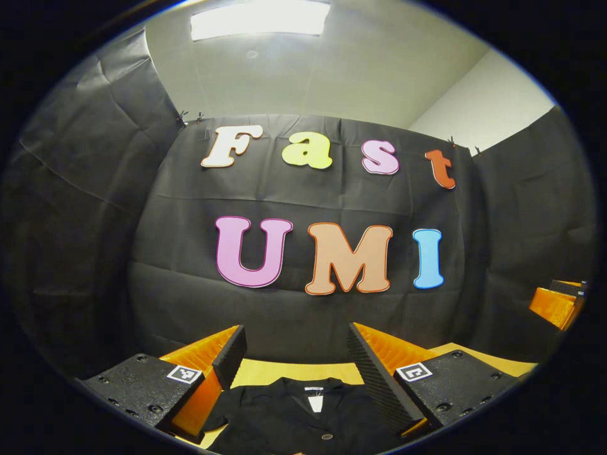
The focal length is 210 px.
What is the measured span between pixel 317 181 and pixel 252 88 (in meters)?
1.776

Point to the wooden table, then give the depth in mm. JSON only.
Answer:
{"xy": [296, 372], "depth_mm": 531}

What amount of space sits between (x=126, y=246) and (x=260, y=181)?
71.0 centimetres

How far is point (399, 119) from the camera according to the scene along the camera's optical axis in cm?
184.9

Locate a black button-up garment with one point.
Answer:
[296, 417]

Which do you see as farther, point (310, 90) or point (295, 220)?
point (310, 90)

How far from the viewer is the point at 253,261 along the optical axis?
0.738m

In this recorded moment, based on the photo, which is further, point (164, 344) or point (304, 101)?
point (304, 101)

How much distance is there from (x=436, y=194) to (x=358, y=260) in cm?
49.3

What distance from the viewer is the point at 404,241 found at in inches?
29.07

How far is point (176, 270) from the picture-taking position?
691 mm

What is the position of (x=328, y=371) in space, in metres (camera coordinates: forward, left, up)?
(0.552, -0.098, -0.596)

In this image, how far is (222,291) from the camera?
68.1cm

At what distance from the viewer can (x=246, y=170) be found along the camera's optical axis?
2.822ft

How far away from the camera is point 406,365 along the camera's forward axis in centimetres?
7.3

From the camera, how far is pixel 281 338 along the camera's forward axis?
2.125 feet

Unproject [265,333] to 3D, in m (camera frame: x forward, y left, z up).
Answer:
(0.647, 0.141, -0.456)

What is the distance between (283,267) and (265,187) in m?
0.391
